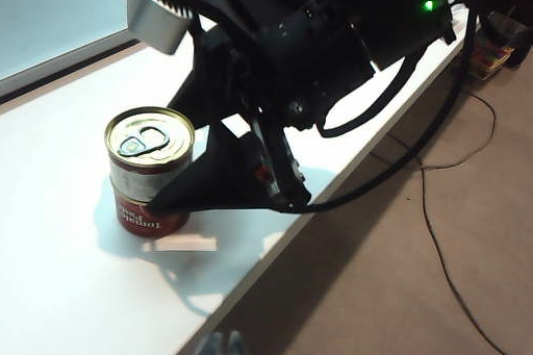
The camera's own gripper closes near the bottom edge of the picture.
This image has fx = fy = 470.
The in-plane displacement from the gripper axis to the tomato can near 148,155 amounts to 6.5 cm left and 5.3 cm down.
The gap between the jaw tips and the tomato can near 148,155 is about 20.2 cm.
